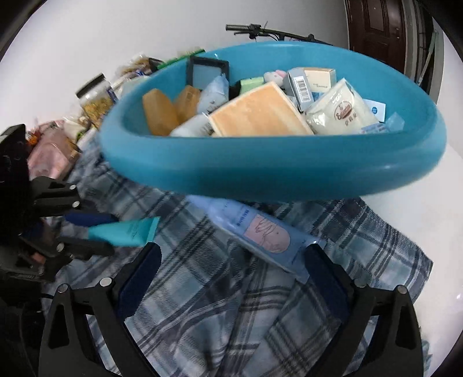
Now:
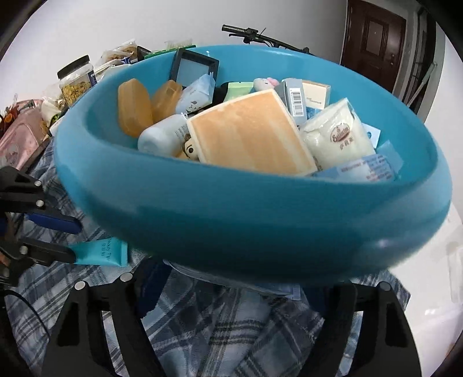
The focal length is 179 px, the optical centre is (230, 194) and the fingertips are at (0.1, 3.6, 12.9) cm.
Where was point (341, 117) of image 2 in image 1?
[341, 96]
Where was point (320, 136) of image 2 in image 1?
[325, 116]
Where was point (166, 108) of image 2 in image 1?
[189, 110]
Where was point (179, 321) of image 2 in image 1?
[214, 291]
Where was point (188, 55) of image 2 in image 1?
[199, 60]
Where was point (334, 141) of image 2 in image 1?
[339, 118]
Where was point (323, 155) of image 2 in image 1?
[328, 131]
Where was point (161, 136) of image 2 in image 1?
[188, 134]
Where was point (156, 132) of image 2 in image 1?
[183, 131]
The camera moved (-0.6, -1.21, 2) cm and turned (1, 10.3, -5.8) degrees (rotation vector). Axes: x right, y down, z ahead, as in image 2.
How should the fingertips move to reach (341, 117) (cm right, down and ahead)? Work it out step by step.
Match in image 1: (341, 96)
Lens distortion: too large to triangulate
Depth ≈ 11.1 cm
Right of the camera ≈ 8.6 cm
Down from the camera ≈ -6.0 cm
From the fingertips = (right, down, depth) − fingertips = (8.6, -6.0, 11.1) − (0.1, 3.6, 12.9) = (8.5, -9.6, -1.8) cm
Between the fingers? no
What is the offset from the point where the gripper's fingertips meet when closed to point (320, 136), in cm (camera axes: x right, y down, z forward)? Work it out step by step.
Match in image 1: (325, 116)
Lens distortion: too large to triangulate
Depth ≈ 11.6 cm
Right of the camera ≈ 6.7 cm
Down from the camera ≈ -4.3 cm
From the fingertips = (right, down, depth) − fingertips = (6.7, -4.3, 11.6) − (0.1, 3.6, 12.9) = (6.6, -7.9, -1.3) cm
Between the fingers? no
